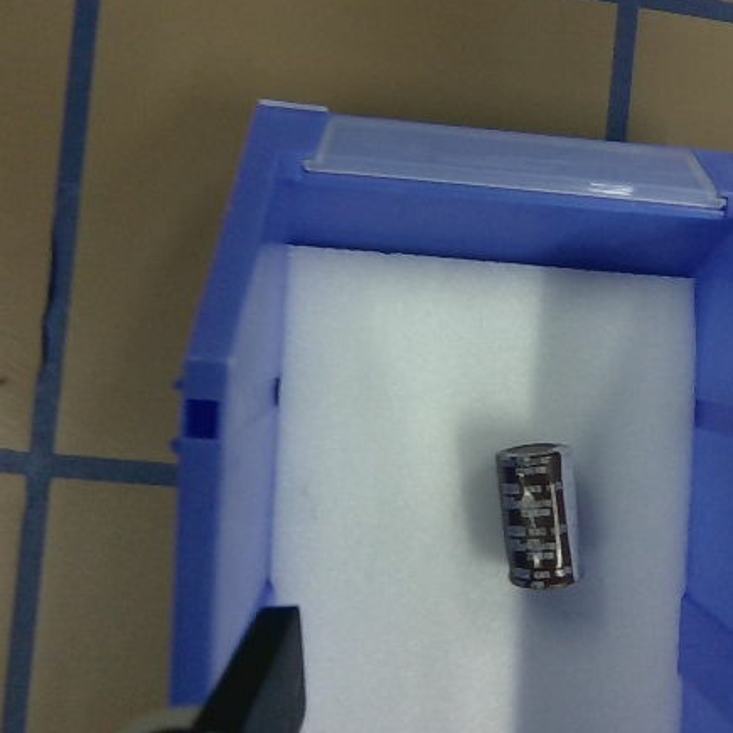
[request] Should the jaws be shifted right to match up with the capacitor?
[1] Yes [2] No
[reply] 1
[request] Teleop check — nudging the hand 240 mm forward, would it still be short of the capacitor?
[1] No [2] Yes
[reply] 1
